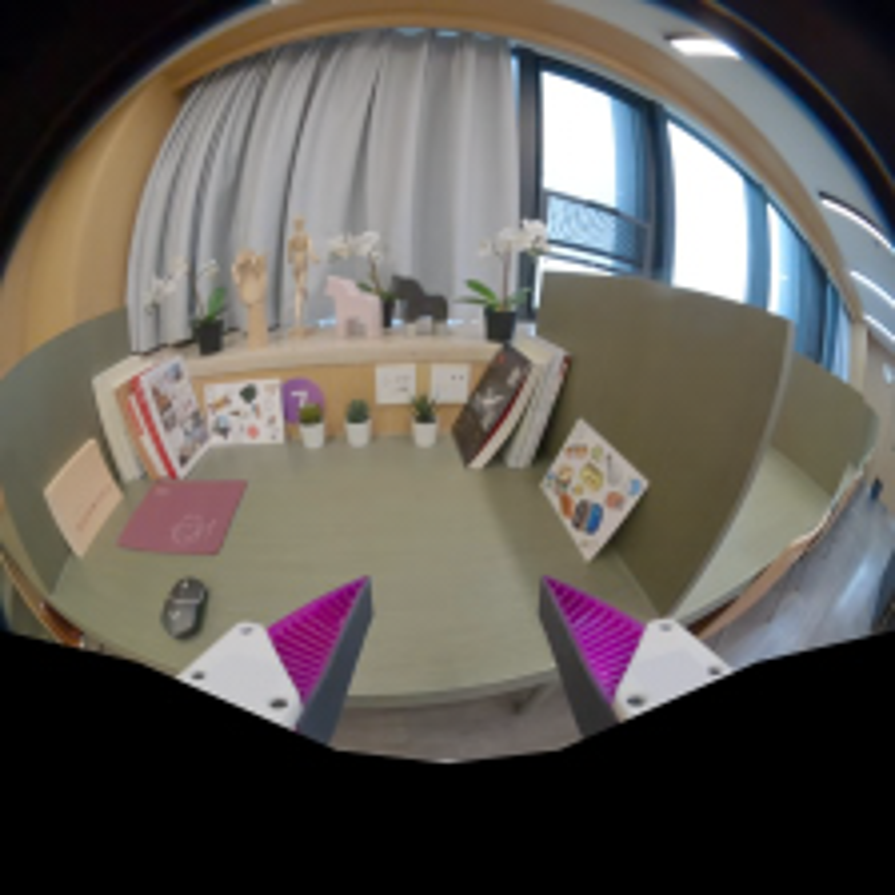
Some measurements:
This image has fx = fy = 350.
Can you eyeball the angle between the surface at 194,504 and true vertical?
90 degrees.
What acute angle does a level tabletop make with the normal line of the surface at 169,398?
13 degrees.
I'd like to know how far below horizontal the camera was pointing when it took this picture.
28 degrees.
